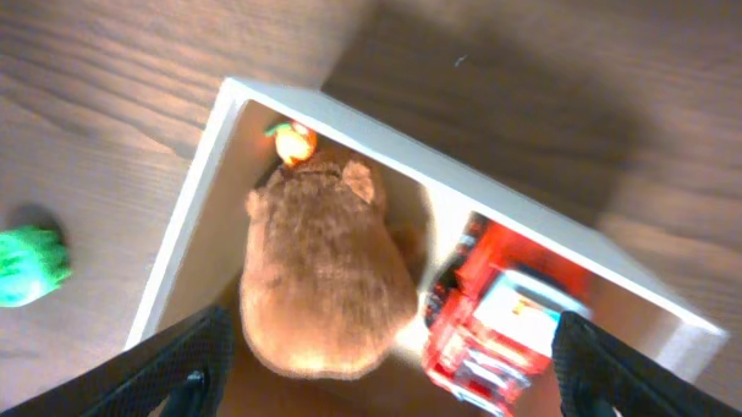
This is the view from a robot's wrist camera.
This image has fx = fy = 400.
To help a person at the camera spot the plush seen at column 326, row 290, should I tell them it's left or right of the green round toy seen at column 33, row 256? Right.
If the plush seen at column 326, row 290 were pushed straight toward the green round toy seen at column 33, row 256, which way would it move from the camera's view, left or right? Left.
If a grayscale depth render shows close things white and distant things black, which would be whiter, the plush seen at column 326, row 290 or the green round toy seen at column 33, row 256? The plush.
